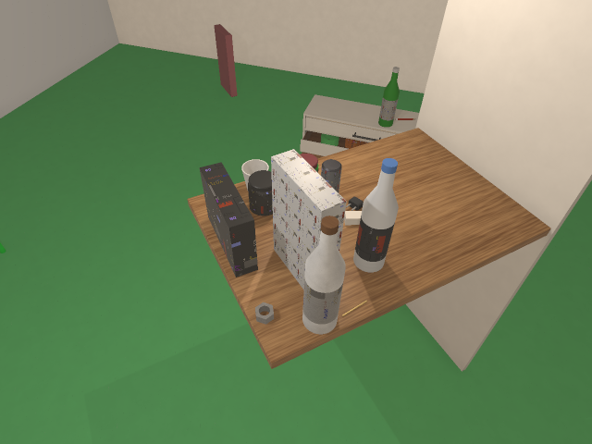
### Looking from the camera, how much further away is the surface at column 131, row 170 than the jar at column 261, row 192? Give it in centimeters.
152.4 centimeters

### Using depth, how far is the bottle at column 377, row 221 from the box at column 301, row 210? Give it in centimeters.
18.1 centimeters

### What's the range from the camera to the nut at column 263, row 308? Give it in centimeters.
92.0 centimeters

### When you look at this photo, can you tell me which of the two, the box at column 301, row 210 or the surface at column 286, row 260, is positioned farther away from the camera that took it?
the surface at column 286, row 260

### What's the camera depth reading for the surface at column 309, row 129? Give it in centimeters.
229.5 centimeters

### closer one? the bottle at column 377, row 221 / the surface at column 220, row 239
the bottle at column 377, row 221

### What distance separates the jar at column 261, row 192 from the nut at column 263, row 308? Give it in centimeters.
31.1 centimeters

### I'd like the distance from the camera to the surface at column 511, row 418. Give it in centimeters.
158.3 centimeters

